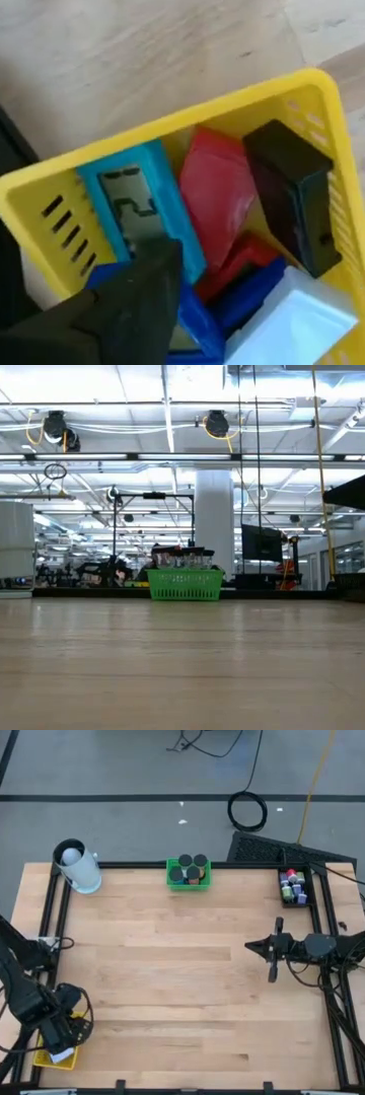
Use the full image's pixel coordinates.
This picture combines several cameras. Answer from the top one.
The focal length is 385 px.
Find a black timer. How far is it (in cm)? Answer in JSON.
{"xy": [290, 192], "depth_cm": 12.8}
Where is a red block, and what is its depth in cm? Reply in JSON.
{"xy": [213, 198], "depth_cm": 15.9}
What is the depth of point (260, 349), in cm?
16.2
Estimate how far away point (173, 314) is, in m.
0.095
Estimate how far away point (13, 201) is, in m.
0.122
